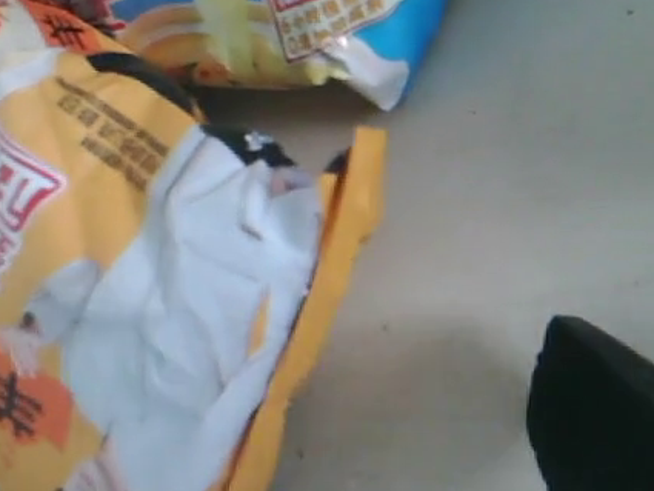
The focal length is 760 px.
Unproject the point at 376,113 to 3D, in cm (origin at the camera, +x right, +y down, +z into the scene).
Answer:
(1.1, -2.9, 16.7)

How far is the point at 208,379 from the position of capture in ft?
0.410

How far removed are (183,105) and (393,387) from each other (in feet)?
0.230

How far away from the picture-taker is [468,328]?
15.0 cm

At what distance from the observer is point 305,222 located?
119 mm

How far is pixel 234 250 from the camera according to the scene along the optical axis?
120 millimetres

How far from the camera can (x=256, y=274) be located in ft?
0.394

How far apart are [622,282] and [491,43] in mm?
52

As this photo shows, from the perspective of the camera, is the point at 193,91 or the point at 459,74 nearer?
the point at 459,74

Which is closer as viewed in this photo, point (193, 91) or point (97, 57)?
point (97, 57)

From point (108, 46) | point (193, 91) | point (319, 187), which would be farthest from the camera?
point (193, 91)

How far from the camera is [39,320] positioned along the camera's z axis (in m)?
0.138

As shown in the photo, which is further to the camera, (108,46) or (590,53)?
(108,46)

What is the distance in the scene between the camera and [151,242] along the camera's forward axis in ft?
0.415

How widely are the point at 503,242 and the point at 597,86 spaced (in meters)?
0.033

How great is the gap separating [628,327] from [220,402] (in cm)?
6.9

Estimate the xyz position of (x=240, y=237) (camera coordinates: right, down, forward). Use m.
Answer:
(-0.014, -0.001, 0.120)

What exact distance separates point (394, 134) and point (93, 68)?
65 millimetres

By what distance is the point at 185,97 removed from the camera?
0.139 m

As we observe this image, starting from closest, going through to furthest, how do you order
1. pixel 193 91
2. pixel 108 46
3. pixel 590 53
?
pixel 590 53 → pixel 108 46 → pixel 193 91

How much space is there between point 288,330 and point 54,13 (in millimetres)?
95

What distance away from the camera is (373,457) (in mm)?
160

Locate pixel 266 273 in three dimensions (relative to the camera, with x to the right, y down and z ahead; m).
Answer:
(-0.009, 0.004, 0.120)
